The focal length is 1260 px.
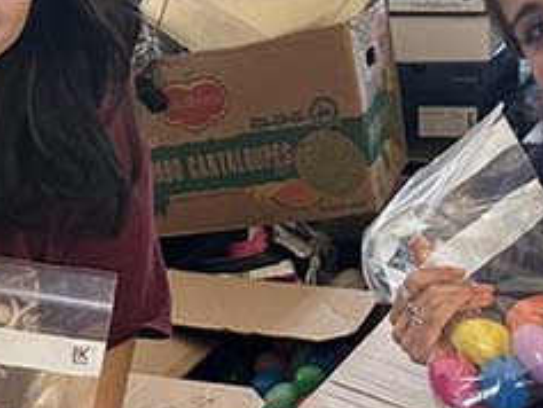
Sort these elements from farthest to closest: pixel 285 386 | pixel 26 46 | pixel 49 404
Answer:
1. pixel 285 386
2. pixel 26 46
3. pixel 49 404

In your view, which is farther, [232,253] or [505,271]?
[232,253]

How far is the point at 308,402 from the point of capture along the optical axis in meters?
1.45

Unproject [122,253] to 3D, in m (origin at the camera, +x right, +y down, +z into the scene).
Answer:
(-0.14, 0.04, 1.15)

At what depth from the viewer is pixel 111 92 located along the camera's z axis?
1.15 m

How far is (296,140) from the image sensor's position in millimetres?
1873

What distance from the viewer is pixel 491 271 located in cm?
115

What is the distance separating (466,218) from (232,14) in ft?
2.47

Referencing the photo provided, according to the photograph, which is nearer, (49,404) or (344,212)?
(49,404)

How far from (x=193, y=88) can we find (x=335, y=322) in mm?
445

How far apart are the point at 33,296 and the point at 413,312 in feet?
1.13

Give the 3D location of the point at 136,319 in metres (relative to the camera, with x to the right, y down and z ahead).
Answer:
(-0.13, 0.11, 1.17)

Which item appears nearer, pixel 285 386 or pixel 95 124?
pixel 95 124

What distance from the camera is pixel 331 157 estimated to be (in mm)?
1878

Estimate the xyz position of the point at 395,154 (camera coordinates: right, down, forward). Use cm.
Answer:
(21, -8, 211)

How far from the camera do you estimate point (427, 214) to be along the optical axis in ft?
4.12

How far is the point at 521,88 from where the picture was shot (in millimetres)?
2184

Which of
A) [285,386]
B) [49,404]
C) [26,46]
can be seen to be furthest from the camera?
[285,386]

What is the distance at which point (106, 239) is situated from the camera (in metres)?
1.14

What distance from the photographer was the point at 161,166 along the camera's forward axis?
1.91 metres

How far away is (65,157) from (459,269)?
366 millimetres

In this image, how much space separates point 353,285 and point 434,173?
0.66m

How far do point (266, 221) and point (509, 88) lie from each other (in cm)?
56
